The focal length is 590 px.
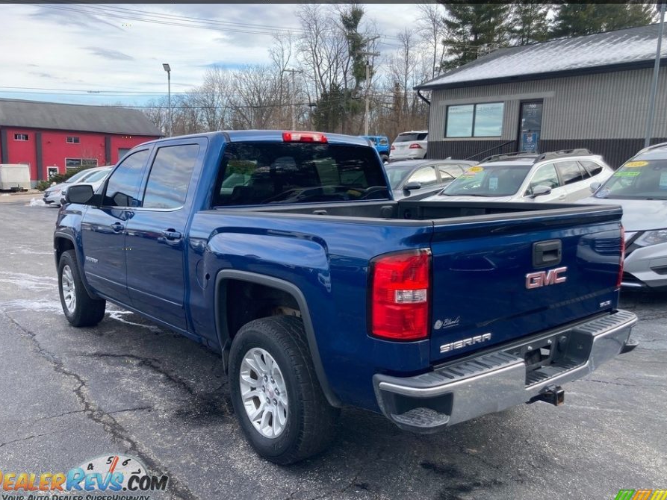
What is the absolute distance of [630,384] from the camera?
4.69 m

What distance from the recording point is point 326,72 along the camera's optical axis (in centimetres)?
5282

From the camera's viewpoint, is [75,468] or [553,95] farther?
[553,95]

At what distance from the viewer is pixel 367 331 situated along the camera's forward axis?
110 inches

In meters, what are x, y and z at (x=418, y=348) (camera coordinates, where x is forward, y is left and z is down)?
(2.74, -0.40, 0.46)

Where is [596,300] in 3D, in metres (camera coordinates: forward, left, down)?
(3.71, -1.66, 0.32)

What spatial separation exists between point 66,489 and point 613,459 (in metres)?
3.16

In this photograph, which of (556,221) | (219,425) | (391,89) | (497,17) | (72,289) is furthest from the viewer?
(391,89)

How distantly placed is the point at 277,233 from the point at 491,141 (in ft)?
75.7

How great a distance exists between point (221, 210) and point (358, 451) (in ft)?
6.11

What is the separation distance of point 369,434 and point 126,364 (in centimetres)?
243

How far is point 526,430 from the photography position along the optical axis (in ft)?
12.8

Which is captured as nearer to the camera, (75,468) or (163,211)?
(75,468)

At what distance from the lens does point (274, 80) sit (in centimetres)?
5123

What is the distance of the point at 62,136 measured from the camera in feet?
171

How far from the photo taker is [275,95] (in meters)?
51.1

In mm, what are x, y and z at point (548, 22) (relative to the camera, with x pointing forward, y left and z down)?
(41025, -14929, -15835)

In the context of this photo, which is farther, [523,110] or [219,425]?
[523,110]

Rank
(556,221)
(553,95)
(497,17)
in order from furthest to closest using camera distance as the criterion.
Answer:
1. (497,17)
2. (553,95)
3. (556,221)

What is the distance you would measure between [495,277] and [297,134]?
218cm

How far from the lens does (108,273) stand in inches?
210

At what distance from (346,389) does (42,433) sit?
7.14 ft

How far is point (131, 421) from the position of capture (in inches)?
158
